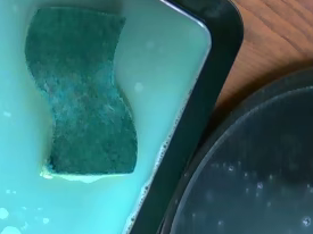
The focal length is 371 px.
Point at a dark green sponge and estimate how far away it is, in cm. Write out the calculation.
Position in the image: (82, 90)
Opposite edges: (71, 7), (90, 176)
Size in the image = √((90 - 71)² + (176 - 7)²) = 170 px
Physical size ≈ 11.2 cm
Depth = focal length · physical size / size in the image = 371 · 11.2 / 170 = 24.4 cm
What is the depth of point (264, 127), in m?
0.32
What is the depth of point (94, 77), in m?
0.25
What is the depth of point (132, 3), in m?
0.28
